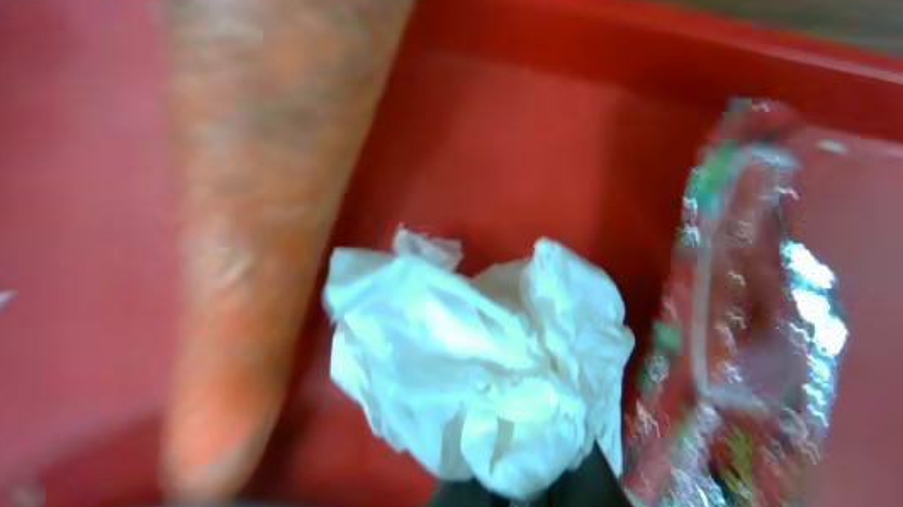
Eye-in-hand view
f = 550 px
the crumpled white tissue at <477, 363> offset above or below gripper aim (wrist camera): 1.5 centimeters up
the red tray at <552, 24> offset above or below gripper aim (wrist camera): 6.1 centimeters up
the red tray at <552, 24> forward offset from the fingertips along the gripper's pointing direction: 4.0 centimeters
